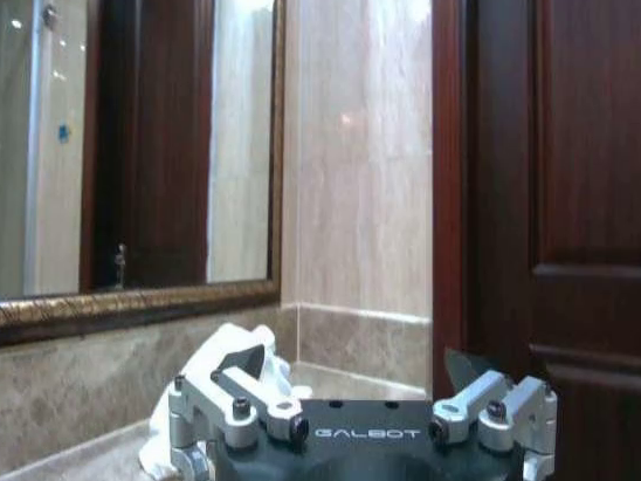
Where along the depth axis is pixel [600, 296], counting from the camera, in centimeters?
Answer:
about 78.2cm
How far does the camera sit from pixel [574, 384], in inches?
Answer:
about 31.7in
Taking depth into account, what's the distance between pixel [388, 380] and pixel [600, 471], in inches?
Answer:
about 17.9in
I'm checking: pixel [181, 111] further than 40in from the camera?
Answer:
yep
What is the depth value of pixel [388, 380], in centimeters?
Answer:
about 90.9cm
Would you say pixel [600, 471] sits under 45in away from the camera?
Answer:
yep
